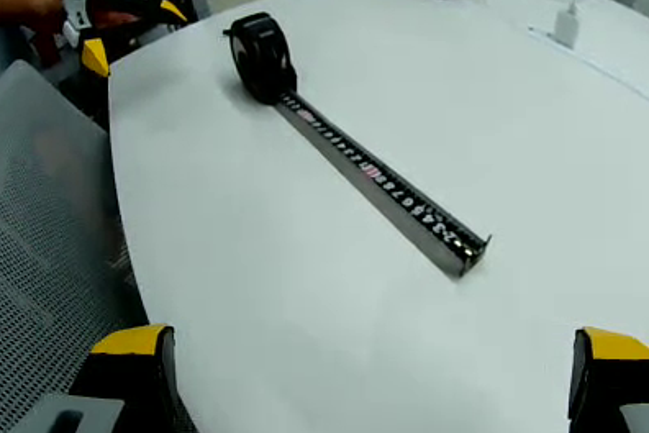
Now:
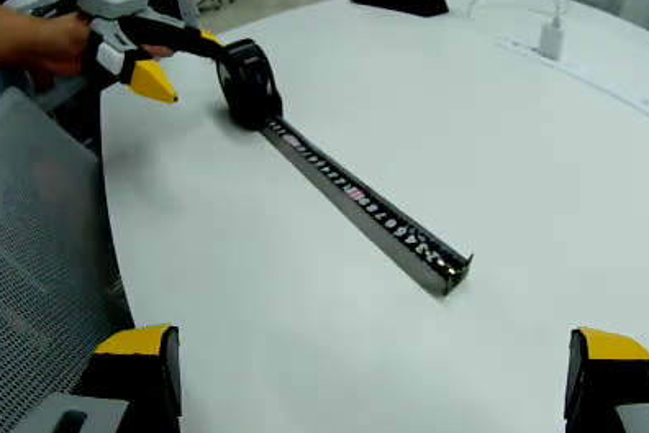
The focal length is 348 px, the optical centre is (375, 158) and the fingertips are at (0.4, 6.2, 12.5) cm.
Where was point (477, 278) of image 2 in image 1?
[493, 260]
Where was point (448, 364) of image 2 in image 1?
[460, 349]
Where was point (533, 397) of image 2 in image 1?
[540, 387]
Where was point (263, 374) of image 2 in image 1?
[270, 353]
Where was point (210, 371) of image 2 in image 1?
[215, 350]
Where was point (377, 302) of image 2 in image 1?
[392, 282]
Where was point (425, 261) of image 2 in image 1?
[442, 241]
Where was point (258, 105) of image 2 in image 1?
[272, 80]
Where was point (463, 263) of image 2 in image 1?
[480, 244]
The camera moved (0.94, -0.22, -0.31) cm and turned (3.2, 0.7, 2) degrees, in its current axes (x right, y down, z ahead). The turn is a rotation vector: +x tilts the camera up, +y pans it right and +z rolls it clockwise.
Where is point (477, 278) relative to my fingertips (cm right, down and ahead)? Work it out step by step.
In image 1: (493, 260)
Lens distortion: too large to triangulate
Estimated depth ≈ 20.5 cm
Right of the camera ≈ 6.5 cm
Down from the camera ≈ 7.6 cm
Offset = (right, down, depth) - fingertips = (6.5, 7.6, 20.5) - (0.4, 6.2, 12.5) = (6.1, 1.4, 8.0) cm
Between the fingers? no
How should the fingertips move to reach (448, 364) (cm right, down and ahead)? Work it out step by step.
In image 1: (460, 349)
Lens distortion: too large to triangulate
Estimated depth ≈ 16.3 cm
Right of the camera ≈ 4.0 cm
Down from the camera ≈ 11.3 cm
Offset = (right, down, depth) - fingertips = (4.0, 11.3, 16.3) - (0.4, 6.2, 12.5) = (3.6, 5.1, 3.8) cm
Between the fingers? no
